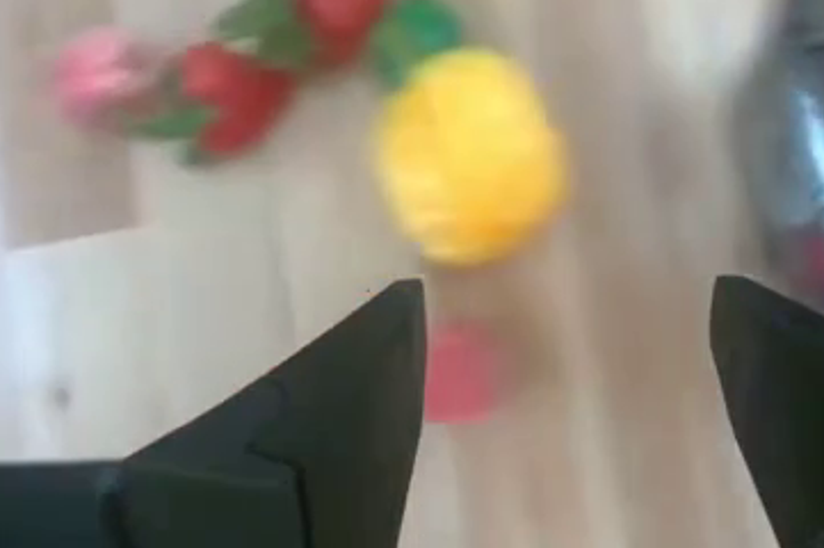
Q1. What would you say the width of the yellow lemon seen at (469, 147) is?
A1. Approximately 0.046 meters.

